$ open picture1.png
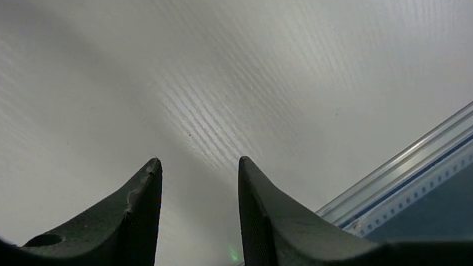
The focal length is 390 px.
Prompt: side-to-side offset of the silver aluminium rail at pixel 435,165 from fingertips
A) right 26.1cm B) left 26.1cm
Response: A)

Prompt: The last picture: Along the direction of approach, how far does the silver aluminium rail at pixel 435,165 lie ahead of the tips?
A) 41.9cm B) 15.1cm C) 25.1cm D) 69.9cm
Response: B)

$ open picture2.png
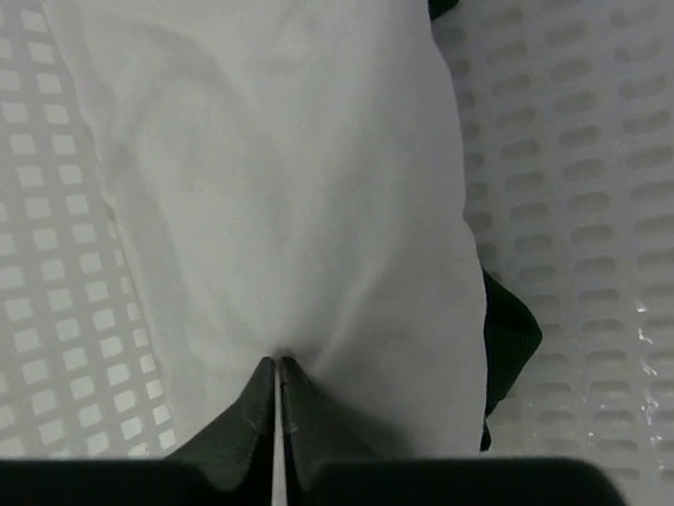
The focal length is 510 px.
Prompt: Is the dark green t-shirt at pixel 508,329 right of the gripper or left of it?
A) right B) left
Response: A)

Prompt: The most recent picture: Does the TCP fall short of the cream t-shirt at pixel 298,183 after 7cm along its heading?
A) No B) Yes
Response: A)

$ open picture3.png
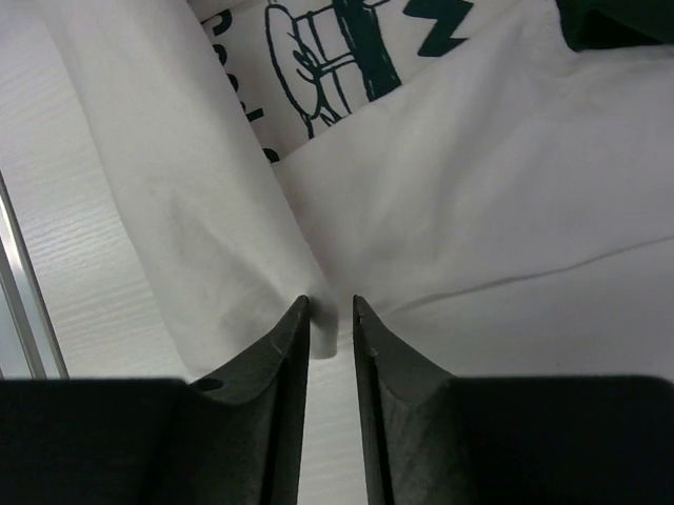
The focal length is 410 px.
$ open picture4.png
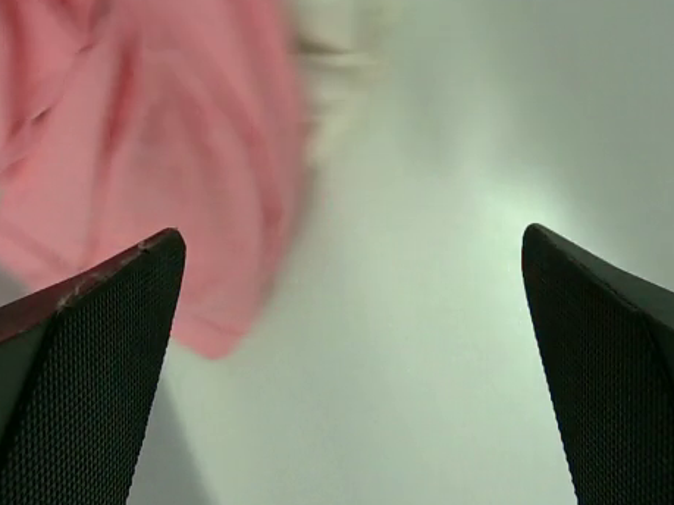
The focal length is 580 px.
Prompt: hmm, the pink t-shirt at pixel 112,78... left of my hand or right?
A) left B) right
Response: A)

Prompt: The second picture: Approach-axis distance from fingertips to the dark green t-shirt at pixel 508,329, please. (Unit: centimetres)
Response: 1.4cm

